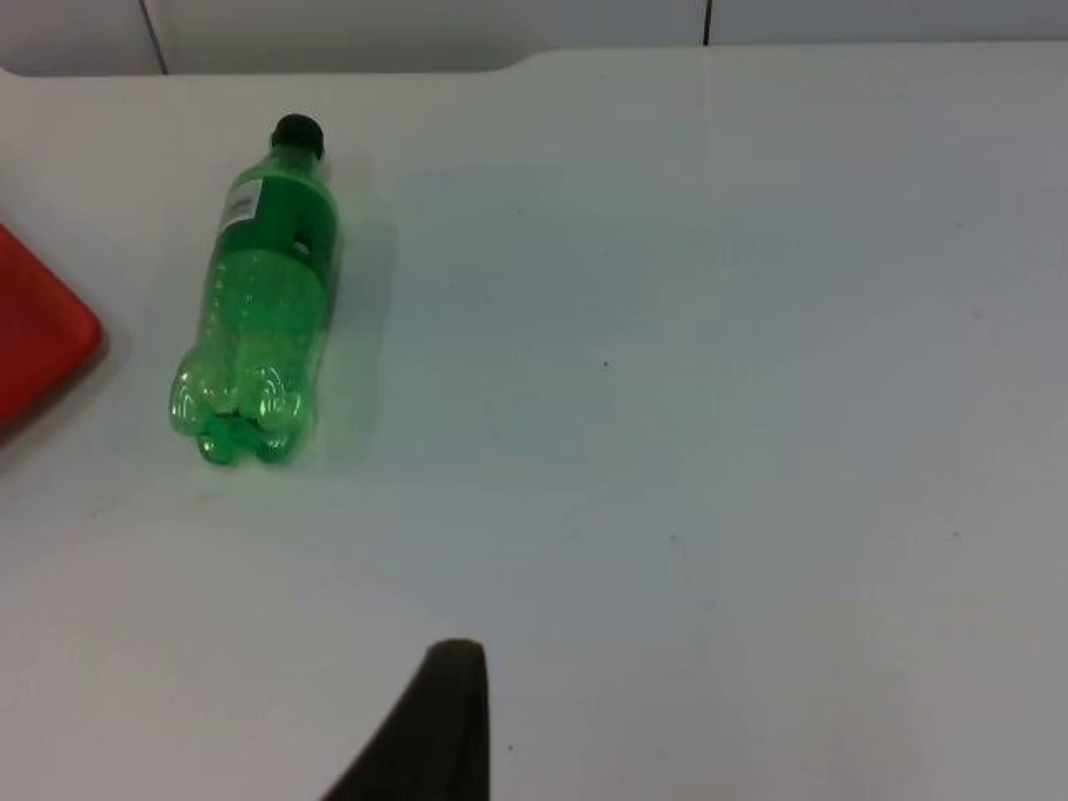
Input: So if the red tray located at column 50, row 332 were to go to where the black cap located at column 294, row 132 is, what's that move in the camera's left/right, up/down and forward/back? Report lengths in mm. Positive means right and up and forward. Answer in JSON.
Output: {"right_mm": 119, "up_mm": 122, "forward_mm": 48}
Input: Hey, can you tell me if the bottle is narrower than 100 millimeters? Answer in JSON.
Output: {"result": true}
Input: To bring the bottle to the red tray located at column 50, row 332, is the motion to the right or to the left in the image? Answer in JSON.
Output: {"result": "left"}
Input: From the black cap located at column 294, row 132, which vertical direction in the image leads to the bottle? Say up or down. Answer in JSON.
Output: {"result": "down"}
